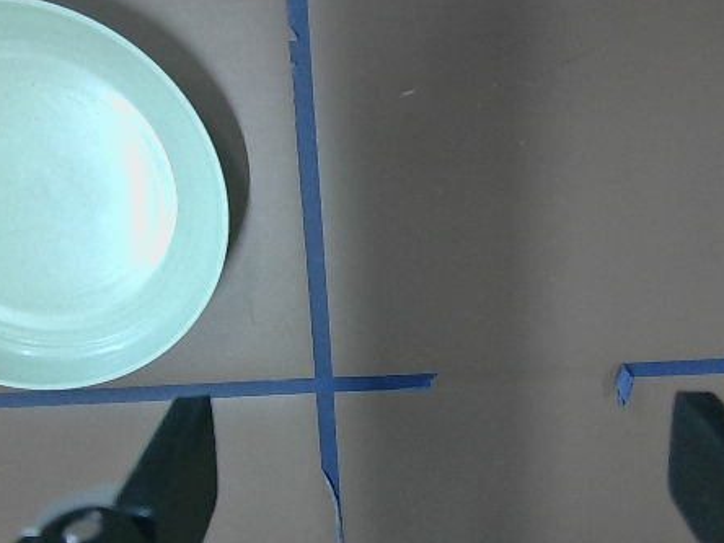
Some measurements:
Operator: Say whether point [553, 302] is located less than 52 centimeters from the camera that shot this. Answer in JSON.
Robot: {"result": true}
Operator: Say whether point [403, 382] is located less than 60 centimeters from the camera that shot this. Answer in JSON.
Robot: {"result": true}
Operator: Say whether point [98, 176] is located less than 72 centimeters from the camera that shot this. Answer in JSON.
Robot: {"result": true}
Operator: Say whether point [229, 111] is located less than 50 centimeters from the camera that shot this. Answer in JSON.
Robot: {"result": true}
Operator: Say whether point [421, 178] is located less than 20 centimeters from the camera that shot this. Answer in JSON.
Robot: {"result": false}
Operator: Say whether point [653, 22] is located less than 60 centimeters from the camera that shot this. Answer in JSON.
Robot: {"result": true}
